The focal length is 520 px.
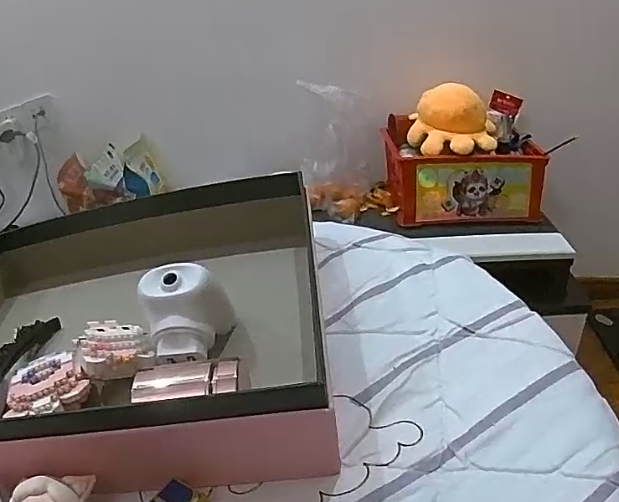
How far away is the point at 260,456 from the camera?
218 mm

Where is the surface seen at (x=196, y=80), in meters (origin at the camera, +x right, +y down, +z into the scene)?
(-0.249, -0.405, 1.136)

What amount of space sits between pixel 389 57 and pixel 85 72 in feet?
2.256

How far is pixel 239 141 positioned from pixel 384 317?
96.4 centimetres

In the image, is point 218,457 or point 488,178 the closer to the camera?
point 218,457

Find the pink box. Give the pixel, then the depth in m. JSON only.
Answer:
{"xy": [132, 448], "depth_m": 0.211}

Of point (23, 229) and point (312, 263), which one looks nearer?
point (312, 263)

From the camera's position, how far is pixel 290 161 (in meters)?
1.240

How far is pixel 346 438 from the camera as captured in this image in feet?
0.796

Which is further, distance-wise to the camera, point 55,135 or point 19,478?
point 55,135

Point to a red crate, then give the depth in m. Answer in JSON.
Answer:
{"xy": [467, 192], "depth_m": 1.046}

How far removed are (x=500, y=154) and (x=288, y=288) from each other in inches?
31.03

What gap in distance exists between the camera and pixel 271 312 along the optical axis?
338 millimetres

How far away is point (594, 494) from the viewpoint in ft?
0.640

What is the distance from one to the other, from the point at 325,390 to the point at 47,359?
0.611 feet

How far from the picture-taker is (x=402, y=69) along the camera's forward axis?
113.7 centimetres

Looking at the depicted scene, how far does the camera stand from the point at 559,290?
102.6 centimetres

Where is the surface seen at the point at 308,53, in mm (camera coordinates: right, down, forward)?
(2, -455, 1116)

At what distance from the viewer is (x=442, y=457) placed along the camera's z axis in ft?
0.740
